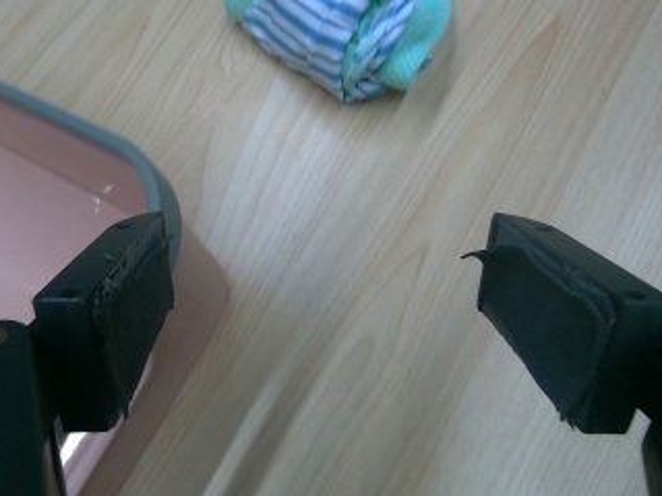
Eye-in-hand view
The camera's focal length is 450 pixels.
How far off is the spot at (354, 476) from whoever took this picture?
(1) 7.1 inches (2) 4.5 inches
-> (1) 7.1 inches
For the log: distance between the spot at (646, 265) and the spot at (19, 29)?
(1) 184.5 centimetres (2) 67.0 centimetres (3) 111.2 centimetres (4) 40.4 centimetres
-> (4) 40.4 centimetres
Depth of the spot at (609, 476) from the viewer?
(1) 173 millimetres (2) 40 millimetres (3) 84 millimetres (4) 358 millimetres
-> (1) 173 millimetres
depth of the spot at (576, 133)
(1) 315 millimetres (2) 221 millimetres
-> (2) 221 millimetres
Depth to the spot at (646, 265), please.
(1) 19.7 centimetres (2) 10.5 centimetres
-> (1) 19.7 centimetres
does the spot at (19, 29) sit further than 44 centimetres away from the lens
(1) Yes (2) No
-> (2) No
